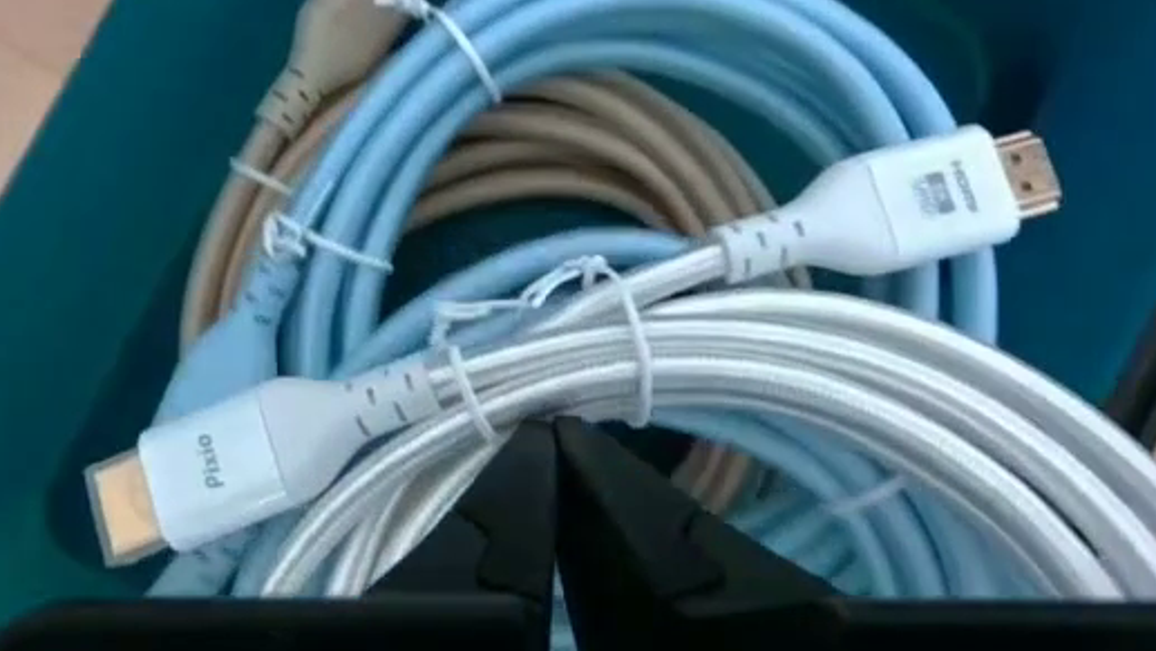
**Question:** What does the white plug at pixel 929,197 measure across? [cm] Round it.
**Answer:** 2 cm

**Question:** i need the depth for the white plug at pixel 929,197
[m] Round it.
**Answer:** 0.12 m

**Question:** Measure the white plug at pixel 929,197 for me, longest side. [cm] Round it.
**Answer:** 5 cm

